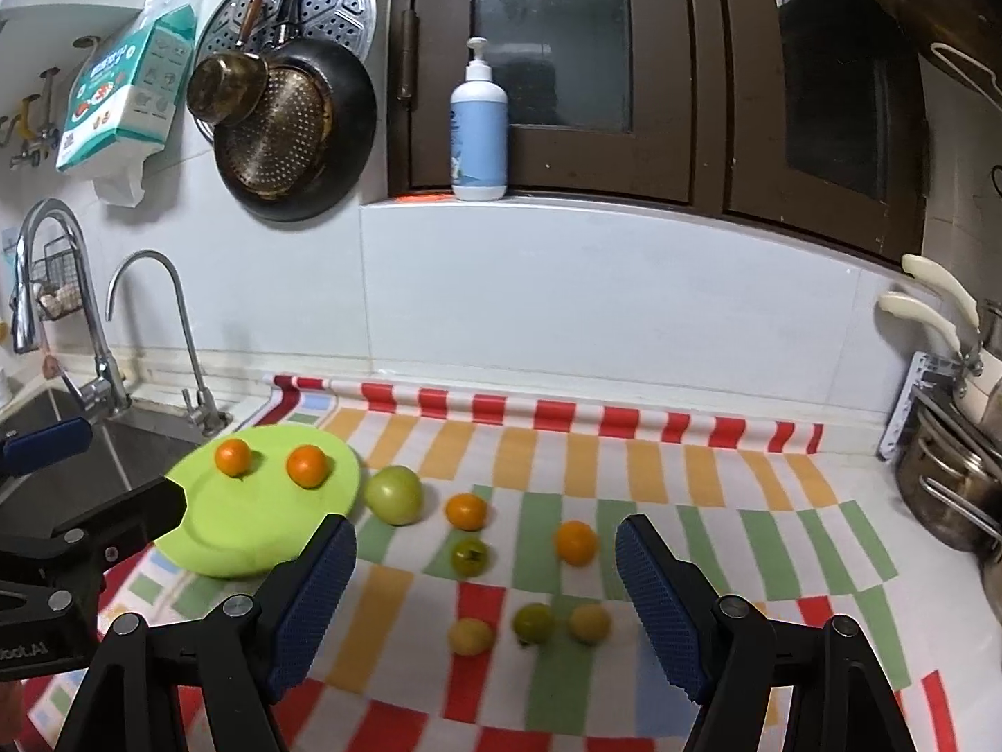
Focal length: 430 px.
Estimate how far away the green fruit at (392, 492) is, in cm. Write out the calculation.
Physical size ≈ 5.0 cm
Opposite edges: (379, 471), (412, 522)
Size in the image = √((412 - 379)² + (522 - 471)²) = 61 px
Distance from the camera = focal length × physical size / size in the image = 430 × 5.0 / 61 = 35.2 cm
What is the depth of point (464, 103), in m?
0.36
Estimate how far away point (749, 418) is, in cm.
43.3
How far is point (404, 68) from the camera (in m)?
0.38
